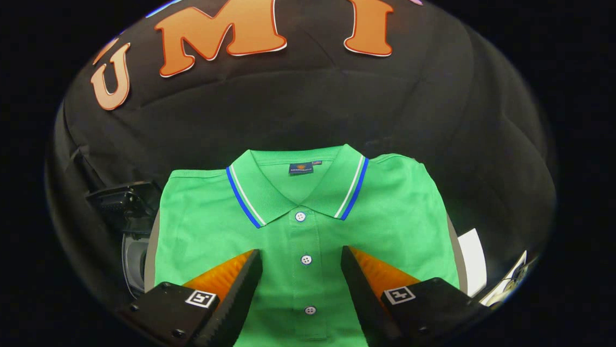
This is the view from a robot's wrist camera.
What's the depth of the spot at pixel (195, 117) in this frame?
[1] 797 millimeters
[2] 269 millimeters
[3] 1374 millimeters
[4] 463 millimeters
[4] 463 millimeters
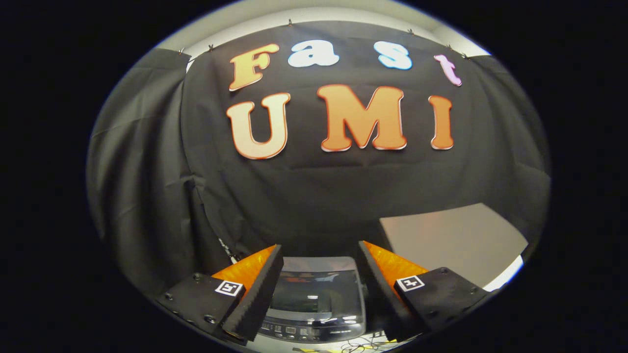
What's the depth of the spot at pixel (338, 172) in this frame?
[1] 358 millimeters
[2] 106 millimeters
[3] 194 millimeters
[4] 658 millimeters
[4] 658 millimeters
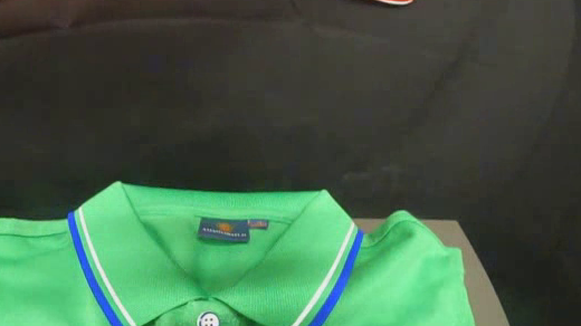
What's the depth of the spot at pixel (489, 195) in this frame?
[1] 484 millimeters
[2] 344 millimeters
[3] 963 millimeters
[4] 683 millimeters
[3] 963 millimeters
